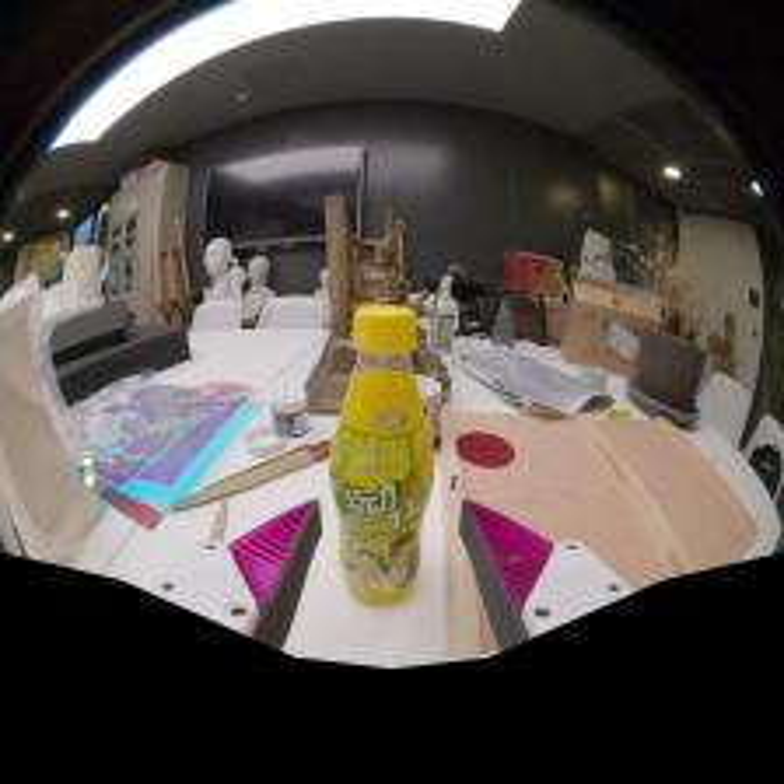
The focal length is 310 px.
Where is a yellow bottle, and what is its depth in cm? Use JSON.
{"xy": [383, 453], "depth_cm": 15.0}
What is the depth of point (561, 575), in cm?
7.9
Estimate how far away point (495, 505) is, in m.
0.321
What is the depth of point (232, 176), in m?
1.969
